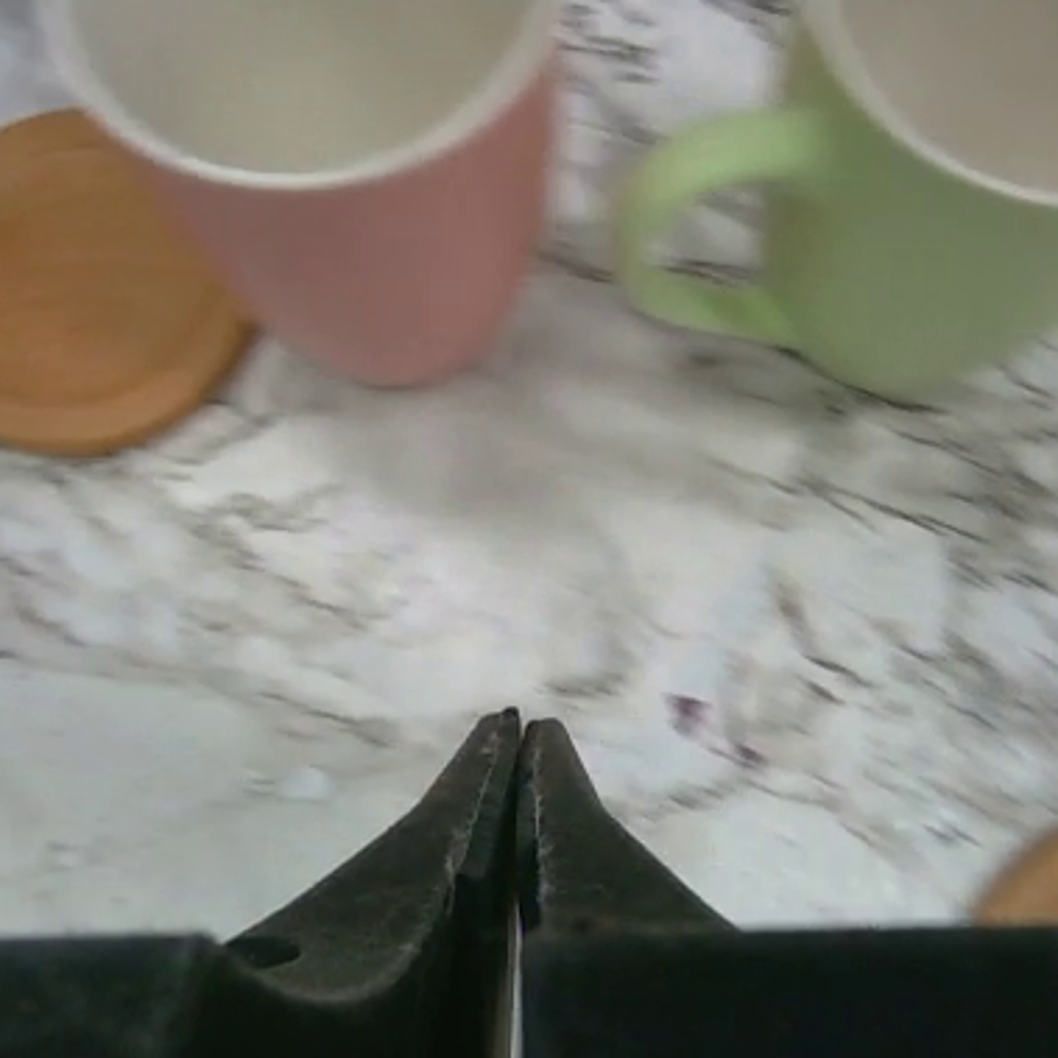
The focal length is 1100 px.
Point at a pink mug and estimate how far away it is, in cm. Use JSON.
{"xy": [328, 90], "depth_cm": 25.2}
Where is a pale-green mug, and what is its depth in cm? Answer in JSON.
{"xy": [1017, 99], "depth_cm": 22.8}
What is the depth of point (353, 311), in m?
0.21
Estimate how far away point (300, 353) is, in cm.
25.0
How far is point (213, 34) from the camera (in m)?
0.22
